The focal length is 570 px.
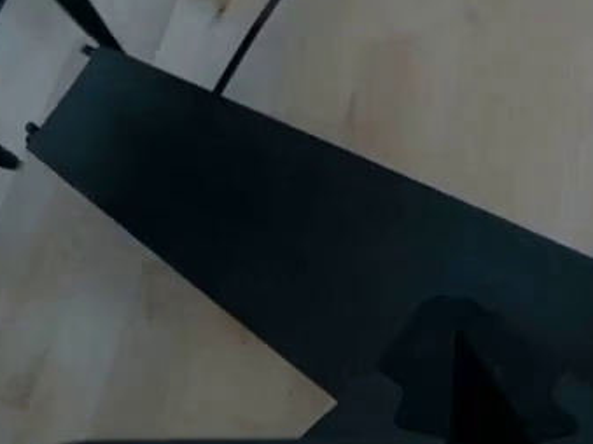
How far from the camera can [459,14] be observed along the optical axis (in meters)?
0.189

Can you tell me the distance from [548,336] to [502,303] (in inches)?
0.45

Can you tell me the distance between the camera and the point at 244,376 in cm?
18.5

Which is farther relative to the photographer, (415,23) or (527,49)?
(415,23)

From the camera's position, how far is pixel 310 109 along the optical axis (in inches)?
8.51

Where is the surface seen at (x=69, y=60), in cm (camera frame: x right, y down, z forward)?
(-11.9, -8.6, 32.7)

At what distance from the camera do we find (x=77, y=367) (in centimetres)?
23.8

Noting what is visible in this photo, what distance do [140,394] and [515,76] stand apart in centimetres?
16.7

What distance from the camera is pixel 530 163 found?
0.151m

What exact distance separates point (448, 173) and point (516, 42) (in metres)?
0.047

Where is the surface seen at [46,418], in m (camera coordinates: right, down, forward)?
(-0.095, 0.077, 0.238)

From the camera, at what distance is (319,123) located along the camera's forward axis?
21.1 centimetres

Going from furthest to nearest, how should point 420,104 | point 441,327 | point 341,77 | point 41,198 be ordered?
1. point 41,198
2. point 341,77
3. point 420,104
4. point 441,327

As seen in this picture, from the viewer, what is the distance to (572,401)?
0.061 meters

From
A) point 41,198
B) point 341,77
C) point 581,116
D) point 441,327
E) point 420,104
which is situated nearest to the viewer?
point 441,327

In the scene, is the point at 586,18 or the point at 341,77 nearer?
the point at 586,18

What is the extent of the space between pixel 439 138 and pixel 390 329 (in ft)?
0.256

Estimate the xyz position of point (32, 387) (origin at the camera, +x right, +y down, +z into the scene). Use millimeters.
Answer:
(-106, 68, 251)

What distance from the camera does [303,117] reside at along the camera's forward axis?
0.216m

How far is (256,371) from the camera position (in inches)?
7.21

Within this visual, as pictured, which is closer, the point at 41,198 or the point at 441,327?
the point at 441,327

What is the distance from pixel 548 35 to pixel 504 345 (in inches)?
4.76

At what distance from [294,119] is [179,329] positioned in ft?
0.288
